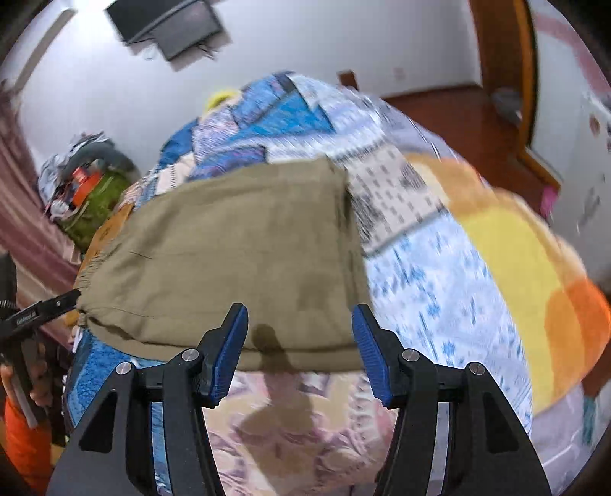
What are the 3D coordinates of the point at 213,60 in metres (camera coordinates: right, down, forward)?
(-0.546, -1.229, 1.051)

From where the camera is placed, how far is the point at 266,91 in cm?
62.8

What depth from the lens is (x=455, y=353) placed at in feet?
0.47

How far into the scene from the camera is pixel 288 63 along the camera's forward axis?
45.98 inches

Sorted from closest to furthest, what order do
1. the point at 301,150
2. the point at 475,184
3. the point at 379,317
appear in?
1. the point at 379,317
2. the point at 475,184
3. the point at 301,150

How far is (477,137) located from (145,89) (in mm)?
2187

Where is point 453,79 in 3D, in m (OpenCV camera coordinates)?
(1.328, -1.499, 1.277)

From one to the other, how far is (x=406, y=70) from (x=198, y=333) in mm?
2020

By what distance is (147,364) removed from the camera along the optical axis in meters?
0.14

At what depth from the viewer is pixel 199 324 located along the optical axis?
148mm

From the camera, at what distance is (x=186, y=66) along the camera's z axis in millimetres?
1029

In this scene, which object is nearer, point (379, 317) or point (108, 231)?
point (379, 317)

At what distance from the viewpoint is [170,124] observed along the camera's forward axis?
1319mm

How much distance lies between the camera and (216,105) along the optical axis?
4.270ft

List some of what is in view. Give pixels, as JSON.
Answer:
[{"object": "pants", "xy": [237, 260]}]

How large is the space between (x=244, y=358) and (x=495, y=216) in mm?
255

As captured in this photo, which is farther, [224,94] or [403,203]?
[224,94]

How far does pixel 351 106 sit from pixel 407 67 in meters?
1.50
